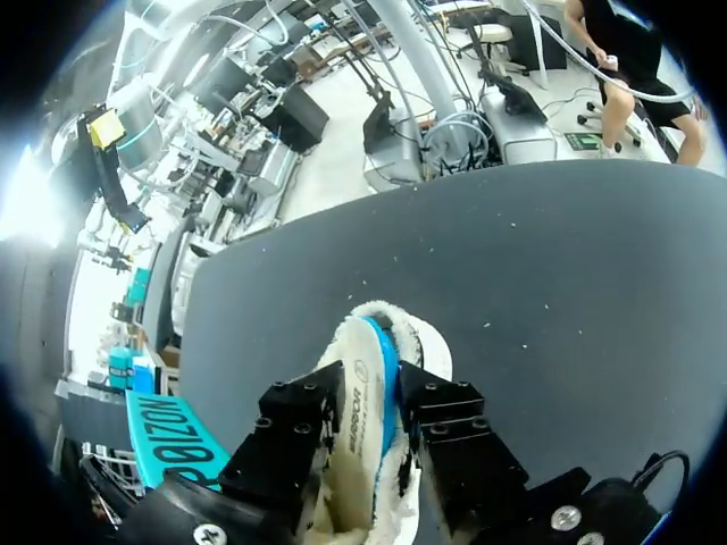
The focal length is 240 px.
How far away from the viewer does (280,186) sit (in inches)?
66.88

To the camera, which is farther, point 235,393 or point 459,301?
point 235,393

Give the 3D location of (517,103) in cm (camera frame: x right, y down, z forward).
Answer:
(52.8, -63.5, 56.6)

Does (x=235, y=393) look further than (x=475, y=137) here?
No

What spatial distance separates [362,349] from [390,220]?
0.464 feet

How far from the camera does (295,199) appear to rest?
1.710 m

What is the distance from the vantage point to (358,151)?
1.517 meters

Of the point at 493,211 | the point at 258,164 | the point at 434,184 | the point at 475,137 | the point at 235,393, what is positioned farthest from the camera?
the point at 258,164

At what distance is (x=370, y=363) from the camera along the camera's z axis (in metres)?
0.107

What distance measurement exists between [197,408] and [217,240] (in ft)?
8.541

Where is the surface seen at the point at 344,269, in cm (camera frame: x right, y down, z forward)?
(-2.5, -1.0, 23.1)

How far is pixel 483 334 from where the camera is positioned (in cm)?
15.0

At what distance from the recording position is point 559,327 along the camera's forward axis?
122mm

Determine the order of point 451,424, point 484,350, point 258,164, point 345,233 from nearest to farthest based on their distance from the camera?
point 451,424, point 484,350, point 345,233, point 258,164

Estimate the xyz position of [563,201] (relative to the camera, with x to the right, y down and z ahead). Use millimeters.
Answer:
(154, -63, 138)

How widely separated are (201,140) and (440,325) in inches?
84.87

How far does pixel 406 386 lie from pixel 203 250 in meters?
1.330

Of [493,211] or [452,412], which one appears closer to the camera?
[452,412]

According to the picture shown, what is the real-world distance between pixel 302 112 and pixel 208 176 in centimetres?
209.1

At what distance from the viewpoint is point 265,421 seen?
6.8 cm

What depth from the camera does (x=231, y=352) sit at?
0.997 feet

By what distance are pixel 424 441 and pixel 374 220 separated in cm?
20.1

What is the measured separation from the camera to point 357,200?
10.00 inches
